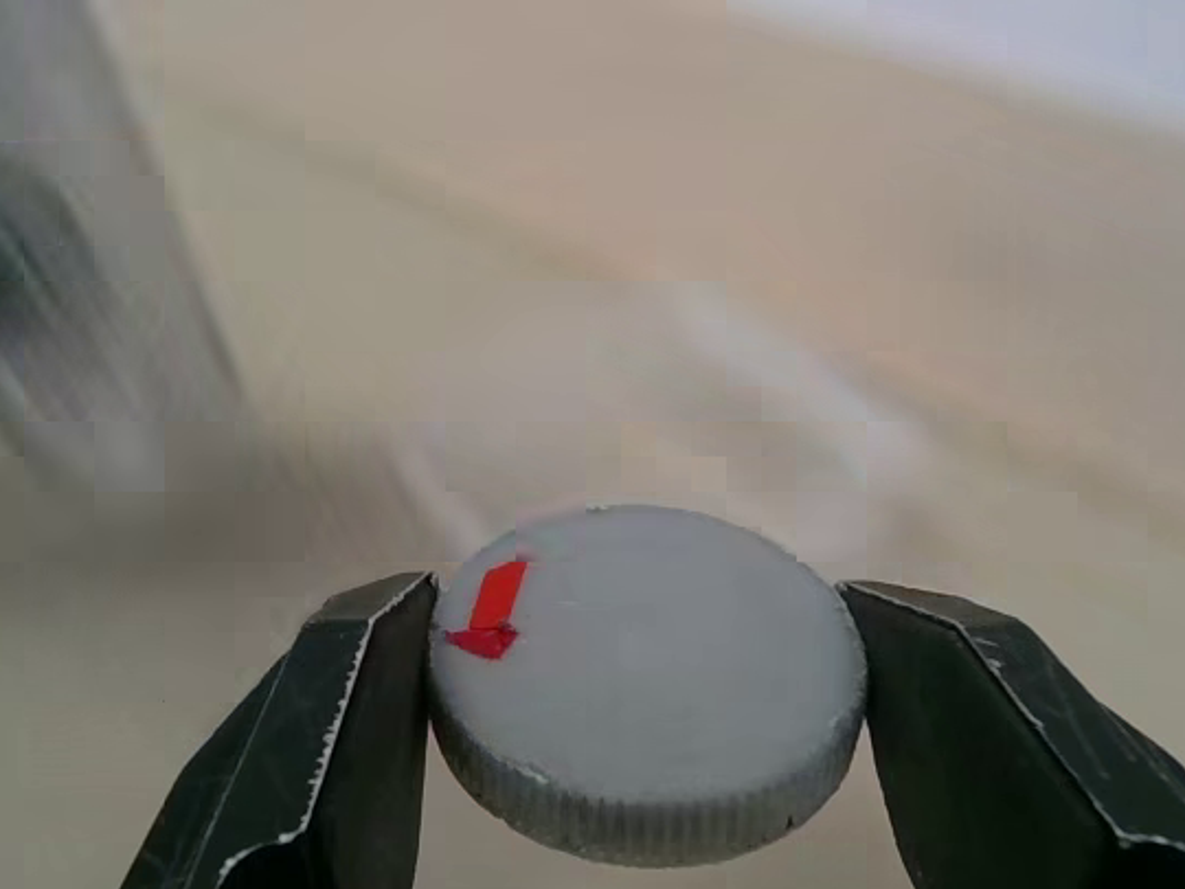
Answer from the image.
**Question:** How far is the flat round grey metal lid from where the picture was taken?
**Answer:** The depth is 3.5 inches.

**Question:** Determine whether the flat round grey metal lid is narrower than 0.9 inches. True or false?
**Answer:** False.

